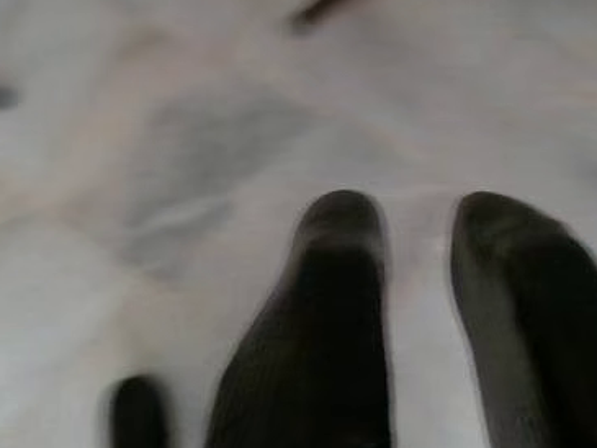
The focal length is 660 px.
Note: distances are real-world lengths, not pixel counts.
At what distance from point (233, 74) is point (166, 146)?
118 millimetres

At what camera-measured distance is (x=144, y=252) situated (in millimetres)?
764

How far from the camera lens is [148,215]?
2.554 ft

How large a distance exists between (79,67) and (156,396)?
0.42m

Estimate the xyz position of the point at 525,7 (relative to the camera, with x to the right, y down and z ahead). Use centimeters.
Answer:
(27.8, -26.4, 77.8)

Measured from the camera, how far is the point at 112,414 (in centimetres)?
67.7

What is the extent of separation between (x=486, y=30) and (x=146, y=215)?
1.513 feet

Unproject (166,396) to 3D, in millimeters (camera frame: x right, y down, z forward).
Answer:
(-136, 177, 704)

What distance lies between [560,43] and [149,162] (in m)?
0.52

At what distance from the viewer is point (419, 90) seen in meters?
0.77

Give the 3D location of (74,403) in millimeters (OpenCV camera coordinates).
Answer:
(-238, 190, 732)

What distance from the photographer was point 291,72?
78.7 centimetres

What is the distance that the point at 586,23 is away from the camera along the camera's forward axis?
77.5cm

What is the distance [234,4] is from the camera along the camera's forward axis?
80.8 cm

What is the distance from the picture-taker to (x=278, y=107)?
783mm

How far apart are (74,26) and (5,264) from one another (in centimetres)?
30.4

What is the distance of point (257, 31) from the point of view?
799mm

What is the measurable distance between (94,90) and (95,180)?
0.12 meters
